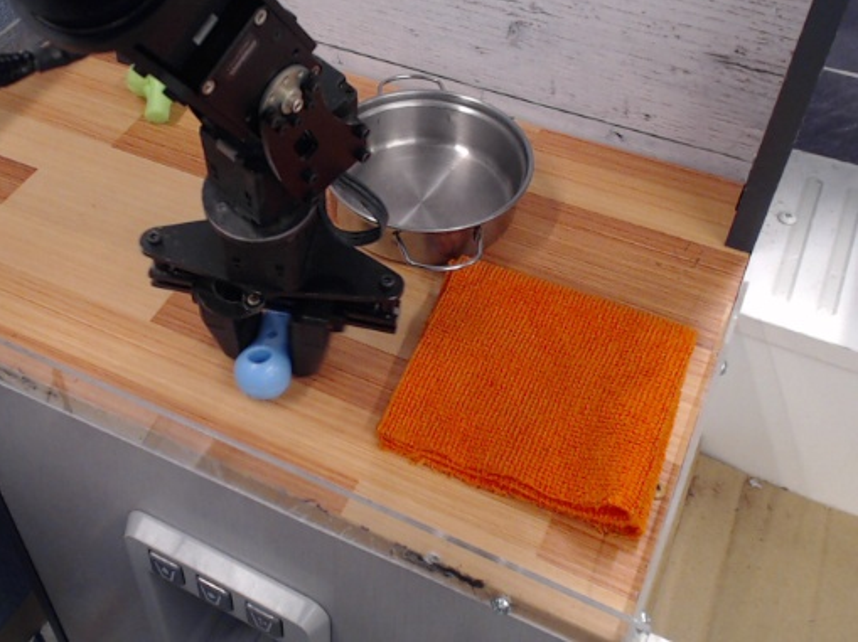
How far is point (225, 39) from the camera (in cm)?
25.7
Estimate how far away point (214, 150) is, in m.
0.326
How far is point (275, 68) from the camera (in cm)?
27.4
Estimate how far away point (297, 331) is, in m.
0.396
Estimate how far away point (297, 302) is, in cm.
39.7
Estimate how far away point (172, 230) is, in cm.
39.6
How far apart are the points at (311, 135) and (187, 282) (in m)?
0.114
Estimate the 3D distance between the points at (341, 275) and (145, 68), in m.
0.154
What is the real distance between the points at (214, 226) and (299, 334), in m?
0.074
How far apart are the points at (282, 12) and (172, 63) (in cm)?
3.3
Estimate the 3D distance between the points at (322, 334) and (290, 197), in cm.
7.5
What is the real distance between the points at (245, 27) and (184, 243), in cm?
15.1
